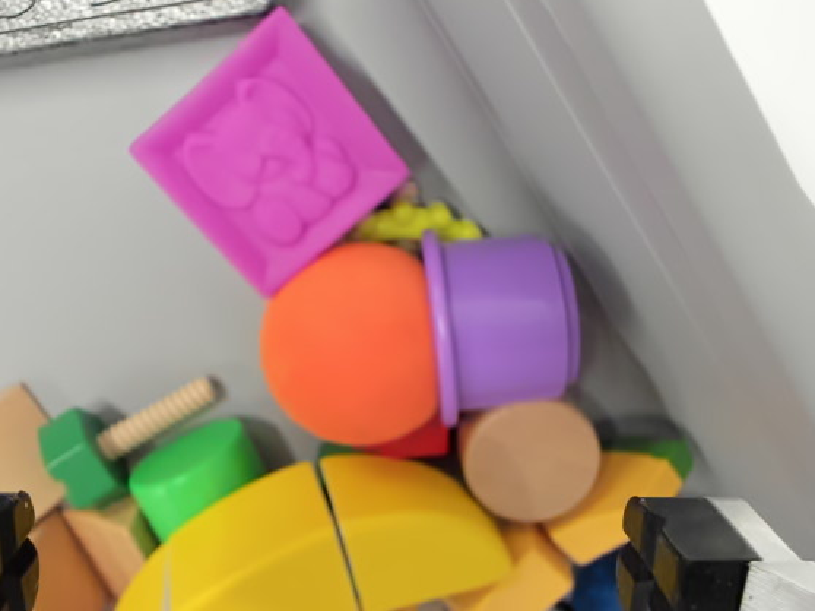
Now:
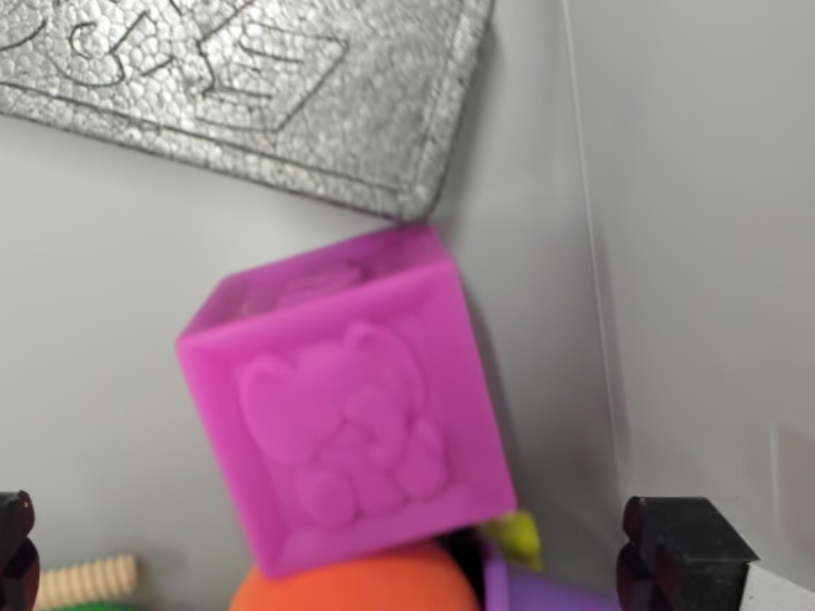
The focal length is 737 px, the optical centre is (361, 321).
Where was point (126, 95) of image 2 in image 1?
[41, 12]
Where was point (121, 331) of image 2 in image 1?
[124, 207]
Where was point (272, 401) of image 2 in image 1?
[210, 164]
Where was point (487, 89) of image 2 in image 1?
out of view
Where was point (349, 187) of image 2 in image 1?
[210, 5]
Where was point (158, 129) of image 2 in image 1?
[69, 24]
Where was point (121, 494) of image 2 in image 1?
[178, 334]
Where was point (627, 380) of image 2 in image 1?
[475, 65]
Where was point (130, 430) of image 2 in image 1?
[163, 281]
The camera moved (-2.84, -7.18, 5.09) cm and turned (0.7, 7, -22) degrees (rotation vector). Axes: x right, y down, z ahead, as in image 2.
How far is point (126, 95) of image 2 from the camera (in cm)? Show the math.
Same point in image 1: (41, 12)
Lens distortion: small
Corrected for the turn = (41, 12) rotated by (-0.7, -7, 22) degrees = (80, -112)
Shift in y = -112 - 95 = -207 px
Pixels from centre = -112 - 321 = -433 px
Depth = (focal length × move down - pixels from centre × move ahead) / shift = (737 × (-7.18) - (-433) × 5.09) / (-207) = (-5291.66 - (-2203.97)) / (-207) = -3087.69 / (-207) = 14.9 cm
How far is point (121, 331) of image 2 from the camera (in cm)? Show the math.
Same point in image 1: (124, 207)
Lens distortion: small
Corrected for the turn = (124, 207) rotated by (-0.7, -7, 22) degrees = (85, 110)
Shift in y = 110 - 331 = -221 px
Pixels from centre = 110 - 321 = -211 px
Depth = (focal length × move down - pixels from centre × move ahead) / shift = (737 × (-7.18) - (-211) × 5.09) / (-221) = (-5291.66 - (-1073.99)) / (-221) = -4217.67 / (-221) = 19.1 cm
